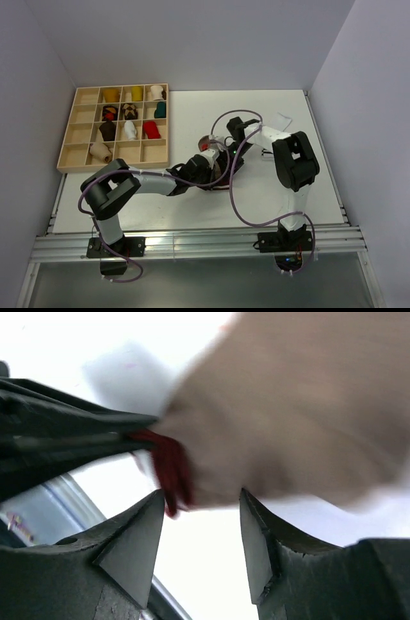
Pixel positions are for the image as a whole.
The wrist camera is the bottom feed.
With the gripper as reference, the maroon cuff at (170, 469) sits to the left.
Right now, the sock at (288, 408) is 6.9 cm from the gripper tips.
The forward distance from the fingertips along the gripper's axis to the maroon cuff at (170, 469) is 2.0 cm.
